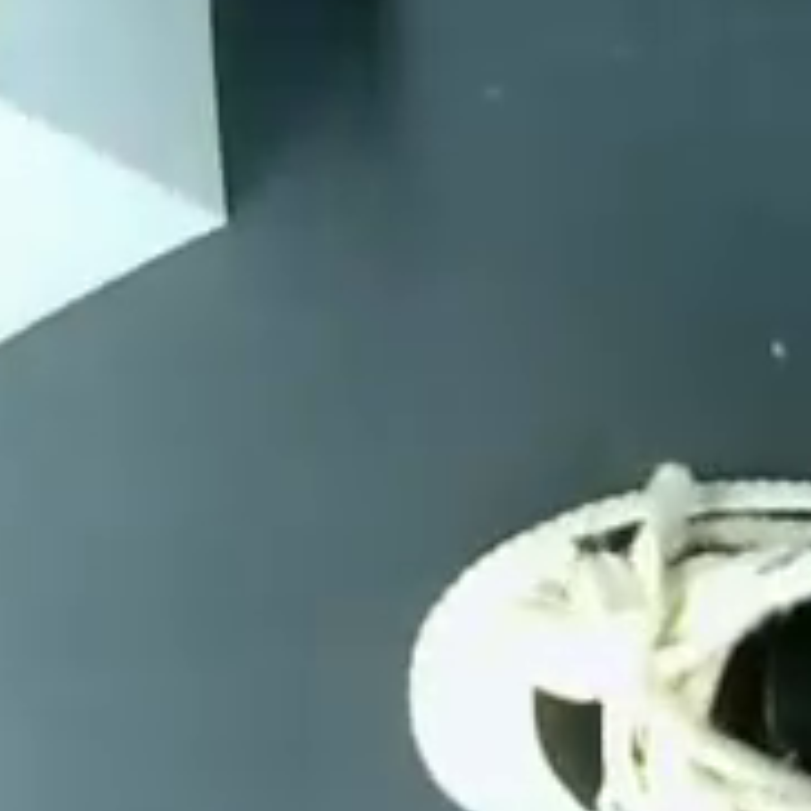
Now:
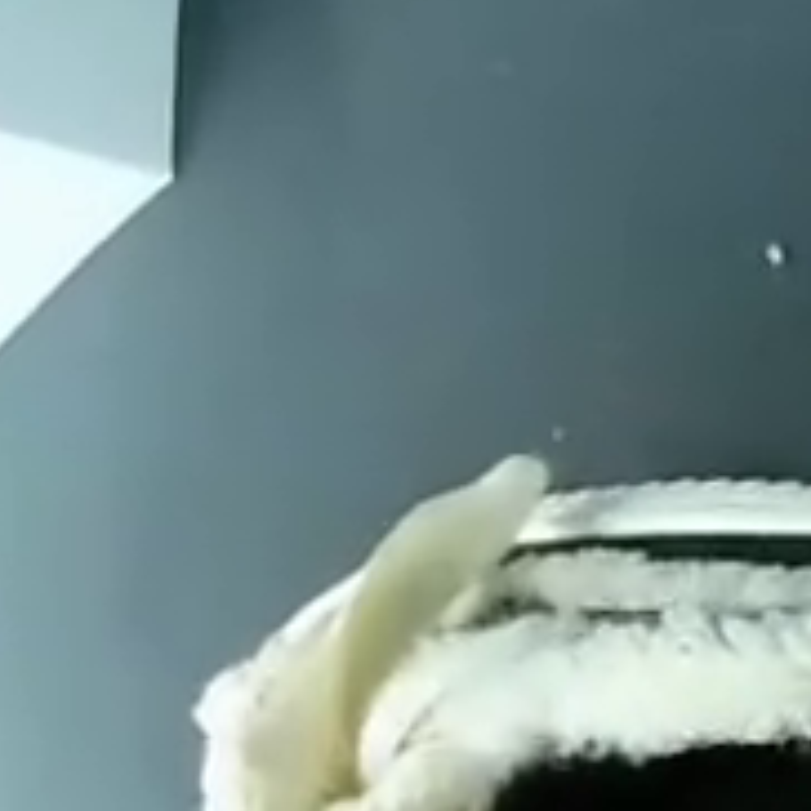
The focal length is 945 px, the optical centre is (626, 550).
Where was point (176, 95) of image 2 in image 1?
[222, 142]
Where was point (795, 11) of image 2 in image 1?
[787, 186]
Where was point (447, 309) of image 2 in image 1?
[528, 360]
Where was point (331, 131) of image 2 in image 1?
[402, 208]
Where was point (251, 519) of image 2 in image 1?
[333, 513]
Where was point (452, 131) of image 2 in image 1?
[523, 228]
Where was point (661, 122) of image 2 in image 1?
[695, 249]
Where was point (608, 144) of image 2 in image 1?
[656, 259]
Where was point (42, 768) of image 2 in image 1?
[39, 759]
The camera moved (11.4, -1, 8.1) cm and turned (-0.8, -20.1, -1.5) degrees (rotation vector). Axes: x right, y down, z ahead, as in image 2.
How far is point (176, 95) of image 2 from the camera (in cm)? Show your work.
Match in image 1: (222, 142)
Lens distortion: too large to triangulate
Estimated depth: about 26.6 cm
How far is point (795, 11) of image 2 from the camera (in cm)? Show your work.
Match in image 1: (787, 186)
Lens distortion: too large to triangulate
Estimated depth: about 16.3 cm
